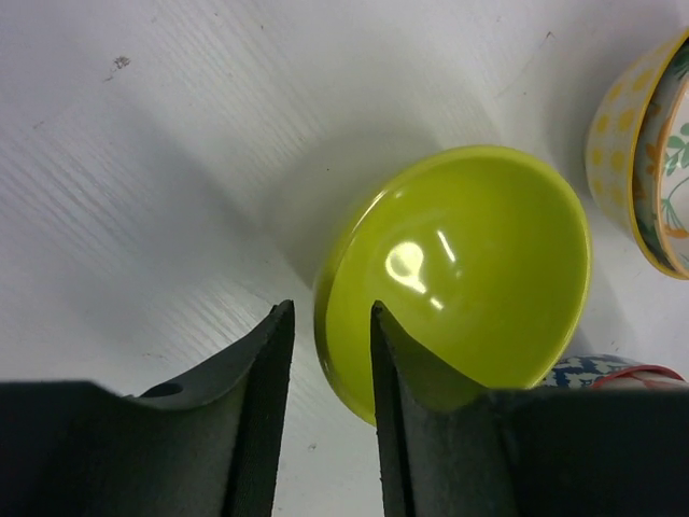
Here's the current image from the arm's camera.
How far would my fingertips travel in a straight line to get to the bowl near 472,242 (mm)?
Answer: 75 mm
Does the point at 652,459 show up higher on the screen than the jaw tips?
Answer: no
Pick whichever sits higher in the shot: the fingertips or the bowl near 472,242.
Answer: the bowl near 472,242
